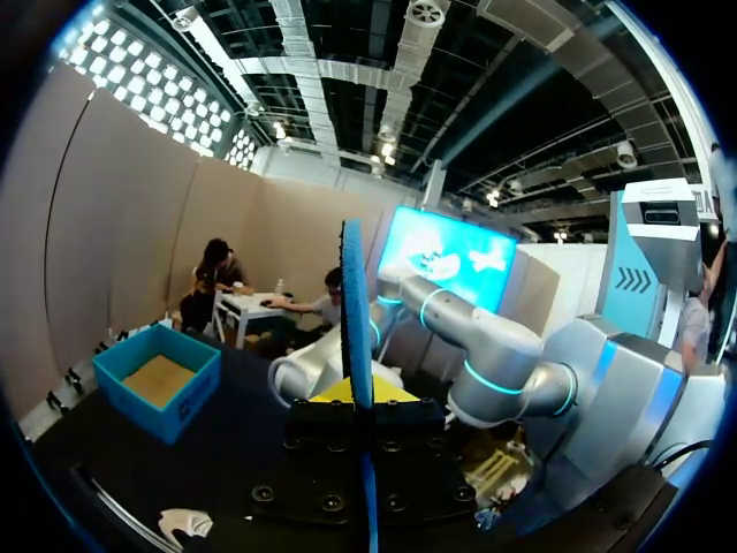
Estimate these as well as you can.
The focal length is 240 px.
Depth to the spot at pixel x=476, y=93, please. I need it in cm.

It's roughly 324 cm from the lens.

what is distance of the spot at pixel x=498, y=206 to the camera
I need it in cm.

654 cm.

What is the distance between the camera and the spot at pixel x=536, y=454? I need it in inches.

14 in, roughly.

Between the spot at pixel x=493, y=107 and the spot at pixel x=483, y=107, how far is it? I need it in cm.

Around 36 cm.

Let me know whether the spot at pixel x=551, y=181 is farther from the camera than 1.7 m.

yes

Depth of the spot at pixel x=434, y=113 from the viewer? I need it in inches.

Around 170 in.

